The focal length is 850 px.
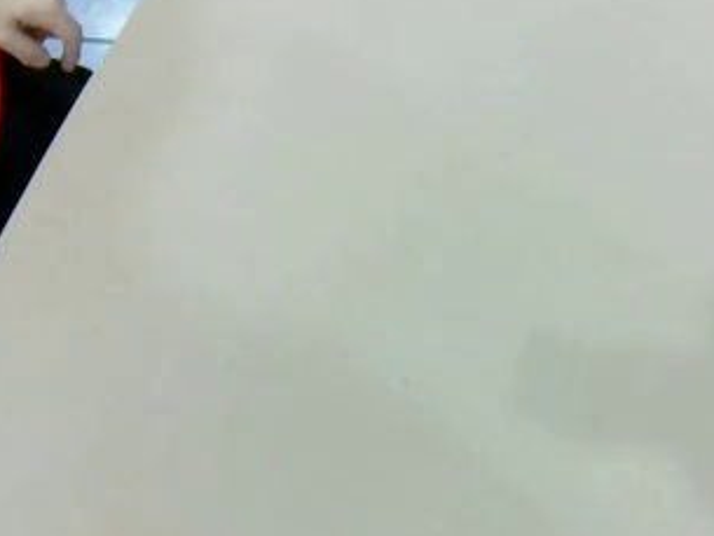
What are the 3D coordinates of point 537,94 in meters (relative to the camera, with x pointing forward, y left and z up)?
(0.368, -0.079, 0.078)

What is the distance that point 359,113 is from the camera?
403mm

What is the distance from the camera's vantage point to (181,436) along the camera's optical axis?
42.9 cm

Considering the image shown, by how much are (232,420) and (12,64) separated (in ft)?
1.59

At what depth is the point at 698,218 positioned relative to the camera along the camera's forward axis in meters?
0.33

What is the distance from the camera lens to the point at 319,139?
0.41m

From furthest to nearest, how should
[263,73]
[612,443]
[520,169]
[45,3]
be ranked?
[45,3]
[263,73]
[520,169]
[612,443]

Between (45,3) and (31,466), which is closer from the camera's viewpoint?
(31,466)

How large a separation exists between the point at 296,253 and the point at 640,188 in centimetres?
16.4

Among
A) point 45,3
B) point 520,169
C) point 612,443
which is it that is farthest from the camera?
point 45,3

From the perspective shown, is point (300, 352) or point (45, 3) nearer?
point (300, 352)

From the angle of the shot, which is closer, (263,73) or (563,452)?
(563,452)

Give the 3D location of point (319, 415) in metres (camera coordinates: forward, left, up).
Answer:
(0.398, 0.018, -0.069)

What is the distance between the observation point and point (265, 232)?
16.46 inches

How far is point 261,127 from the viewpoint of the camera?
42.5cm

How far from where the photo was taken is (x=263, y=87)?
426 mm

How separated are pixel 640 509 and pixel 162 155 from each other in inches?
11.75

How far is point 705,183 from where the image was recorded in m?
0.34

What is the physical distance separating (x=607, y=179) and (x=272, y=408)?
0.624 ft

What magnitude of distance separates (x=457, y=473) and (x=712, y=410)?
11.5cm

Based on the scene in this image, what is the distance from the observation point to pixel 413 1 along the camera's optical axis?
0.40 m

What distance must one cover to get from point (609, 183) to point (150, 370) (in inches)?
9.86

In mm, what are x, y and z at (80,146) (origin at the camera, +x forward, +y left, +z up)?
(475, 160, 72)
